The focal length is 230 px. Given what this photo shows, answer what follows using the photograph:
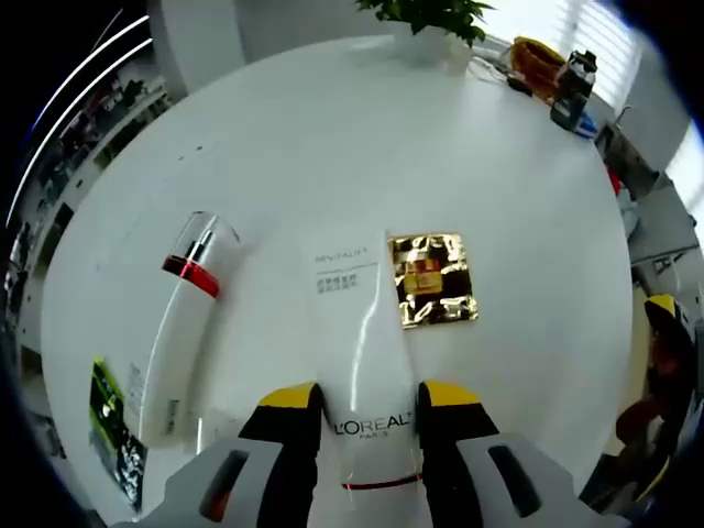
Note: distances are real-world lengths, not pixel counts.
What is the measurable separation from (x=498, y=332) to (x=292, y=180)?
0.204 metres

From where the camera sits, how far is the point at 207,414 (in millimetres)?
110

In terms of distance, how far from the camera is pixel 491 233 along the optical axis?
0.166m

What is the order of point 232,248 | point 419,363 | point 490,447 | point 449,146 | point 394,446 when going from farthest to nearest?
point 449,146 > point 232,248 > point 419,363 > point 394,446 > point 490,447

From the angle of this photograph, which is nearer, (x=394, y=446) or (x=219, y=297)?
(x=394, y=446)

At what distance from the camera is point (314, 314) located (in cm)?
13.9

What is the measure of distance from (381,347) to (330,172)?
15.3 cm

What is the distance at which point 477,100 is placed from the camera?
0.963 ft

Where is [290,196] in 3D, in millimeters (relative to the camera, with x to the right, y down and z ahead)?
(-61, -68, 180)

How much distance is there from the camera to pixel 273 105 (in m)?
0.269

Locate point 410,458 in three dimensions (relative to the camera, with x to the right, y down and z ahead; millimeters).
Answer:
(27, 102, 101)

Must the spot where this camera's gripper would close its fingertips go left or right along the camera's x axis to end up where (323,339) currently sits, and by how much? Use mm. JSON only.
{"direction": "left", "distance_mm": 20}

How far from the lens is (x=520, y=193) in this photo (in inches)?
7.46

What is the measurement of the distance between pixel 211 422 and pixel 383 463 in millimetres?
112

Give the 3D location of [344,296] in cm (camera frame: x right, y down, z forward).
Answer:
(-1.1, 1.1, 14.1)

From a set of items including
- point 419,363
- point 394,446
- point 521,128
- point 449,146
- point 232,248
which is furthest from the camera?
point 521,128

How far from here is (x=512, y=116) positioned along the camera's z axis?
28.0cm

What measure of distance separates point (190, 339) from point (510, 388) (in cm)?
21.0

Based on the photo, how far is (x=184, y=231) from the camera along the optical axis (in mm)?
123

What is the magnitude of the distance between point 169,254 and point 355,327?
13.4 cm

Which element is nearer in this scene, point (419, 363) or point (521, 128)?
point (419, 363)

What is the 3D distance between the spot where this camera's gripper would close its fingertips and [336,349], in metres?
0.017

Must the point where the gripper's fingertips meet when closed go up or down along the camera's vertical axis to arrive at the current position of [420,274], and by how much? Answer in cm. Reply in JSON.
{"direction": "up", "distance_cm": 5.3}

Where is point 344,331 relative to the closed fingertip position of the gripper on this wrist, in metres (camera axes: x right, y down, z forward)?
(-0.008, -0.020, 0.007)

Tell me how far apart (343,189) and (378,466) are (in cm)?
19.9

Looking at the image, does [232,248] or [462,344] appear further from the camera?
[232,248]

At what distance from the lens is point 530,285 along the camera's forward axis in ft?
0.486
